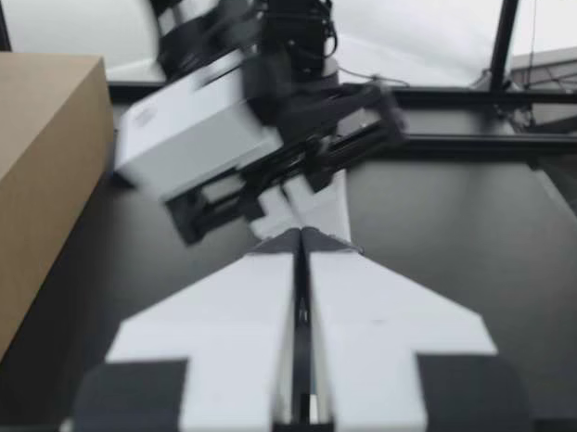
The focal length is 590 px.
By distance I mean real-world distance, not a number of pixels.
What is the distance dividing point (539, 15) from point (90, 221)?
40.46 inches

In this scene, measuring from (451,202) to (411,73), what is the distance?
1.218 ft

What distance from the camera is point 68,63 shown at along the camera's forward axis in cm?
66.5

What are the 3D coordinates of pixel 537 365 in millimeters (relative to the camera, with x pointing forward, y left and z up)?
(464, -198, -119)

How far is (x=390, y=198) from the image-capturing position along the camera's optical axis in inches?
26.15

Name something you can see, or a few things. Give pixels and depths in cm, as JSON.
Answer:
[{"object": "box", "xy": [41, 179], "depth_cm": 53.3}]

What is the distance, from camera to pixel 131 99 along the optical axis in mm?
888

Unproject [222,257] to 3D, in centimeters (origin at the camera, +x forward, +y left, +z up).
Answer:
(57.8, 6.4, -4.0)

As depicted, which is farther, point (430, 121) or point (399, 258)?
point (430, 121)

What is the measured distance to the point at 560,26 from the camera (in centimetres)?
115.6

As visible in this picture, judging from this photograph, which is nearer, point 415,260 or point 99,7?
point 415,260

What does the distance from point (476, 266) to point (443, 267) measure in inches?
1.26

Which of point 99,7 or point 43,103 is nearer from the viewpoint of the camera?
point 43,103

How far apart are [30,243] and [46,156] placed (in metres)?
0.08

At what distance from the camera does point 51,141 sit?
552 millimetres

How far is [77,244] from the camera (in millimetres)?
597

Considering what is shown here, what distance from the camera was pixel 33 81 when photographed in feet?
2.04

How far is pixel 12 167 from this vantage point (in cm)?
47.6
